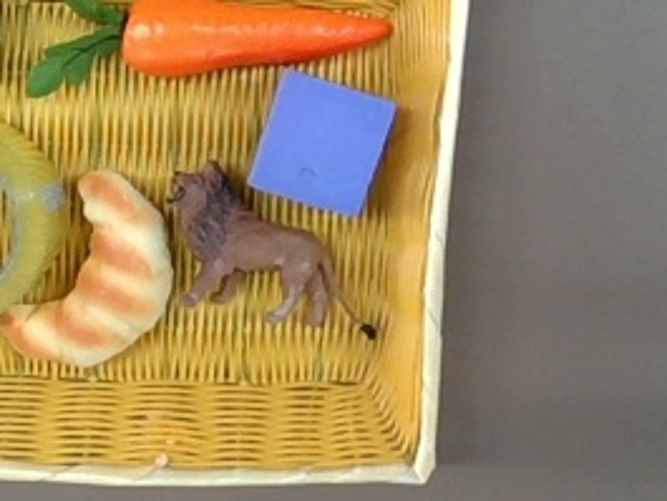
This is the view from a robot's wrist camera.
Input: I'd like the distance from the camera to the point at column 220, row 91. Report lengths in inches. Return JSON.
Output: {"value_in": 21.6}
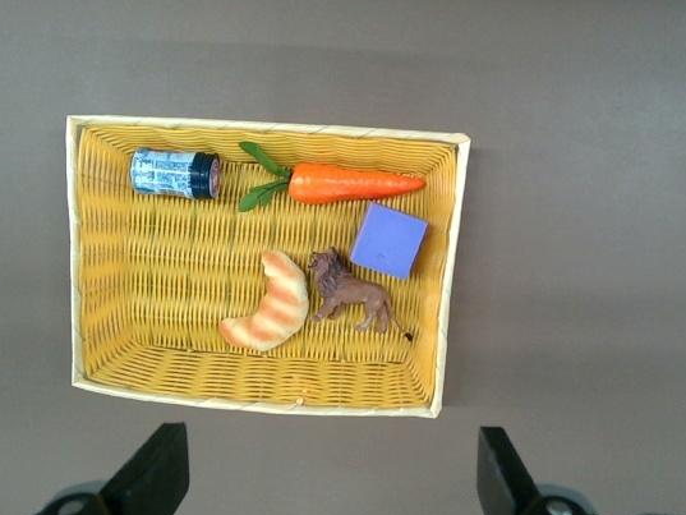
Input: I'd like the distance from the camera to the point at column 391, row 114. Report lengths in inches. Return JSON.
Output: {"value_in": 21.1}
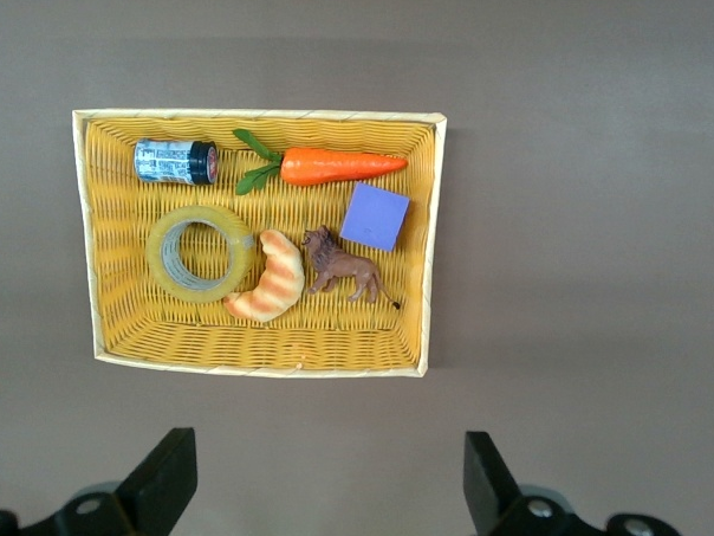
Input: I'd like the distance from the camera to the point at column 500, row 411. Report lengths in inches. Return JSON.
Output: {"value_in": 23.8}
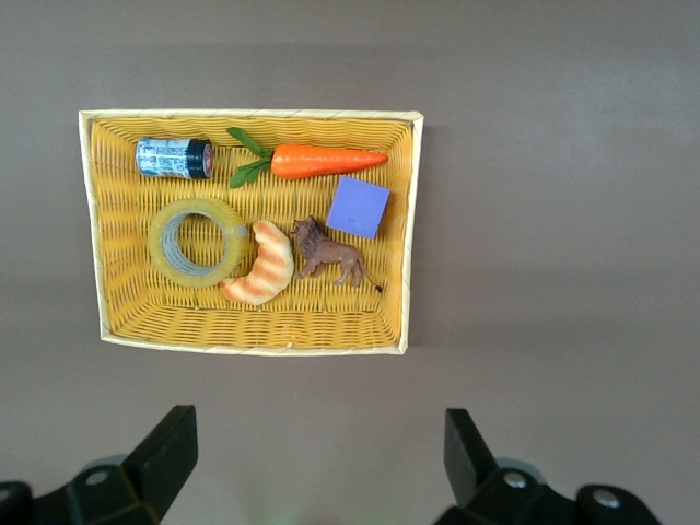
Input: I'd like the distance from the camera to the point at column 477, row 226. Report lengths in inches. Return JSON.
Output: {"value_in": 22.3}
